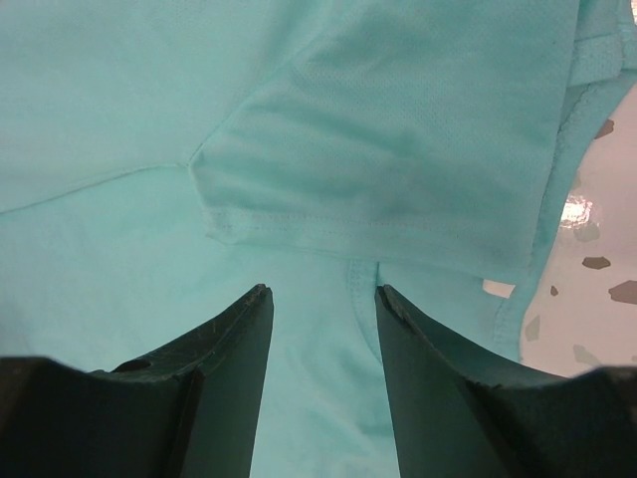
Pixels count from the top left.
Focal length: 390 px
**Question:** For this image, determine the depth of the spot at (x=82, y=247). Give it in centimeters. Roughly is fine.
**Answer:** roughly 26 centimetres

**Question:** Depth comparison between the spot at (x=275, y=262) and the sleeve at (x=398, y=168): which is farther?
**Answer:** the spot at (x=275, y=262)

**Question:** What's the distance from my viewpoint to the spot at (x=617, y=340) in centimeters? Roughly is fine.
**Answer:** roughly 18 centimetres

